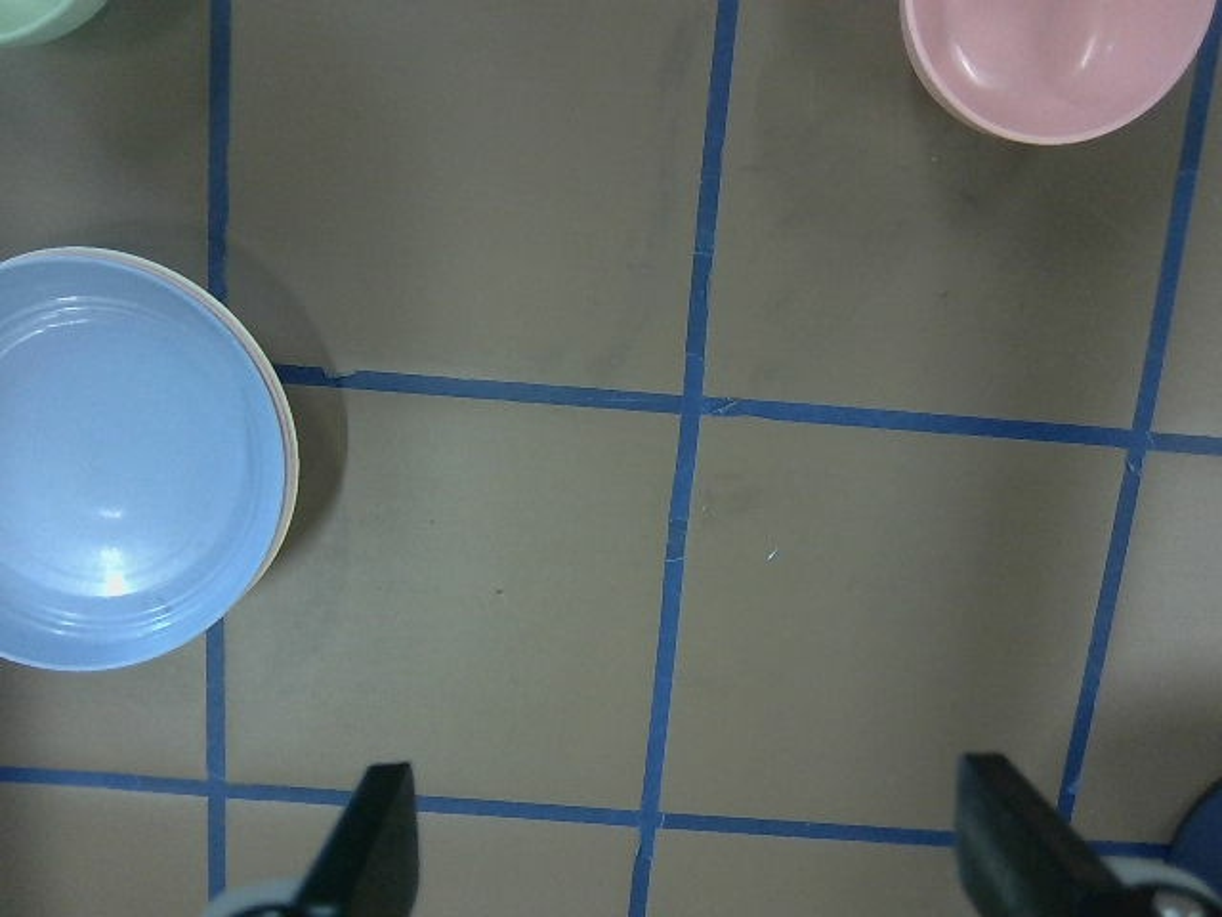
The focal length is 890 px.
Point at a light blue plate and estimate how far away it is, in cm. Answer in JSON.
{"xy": [149, 447], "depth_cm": 45.0}
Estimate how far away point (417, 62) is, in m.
0.424
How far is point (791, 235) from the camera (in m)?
0.441
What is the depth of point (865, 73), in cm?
42.7
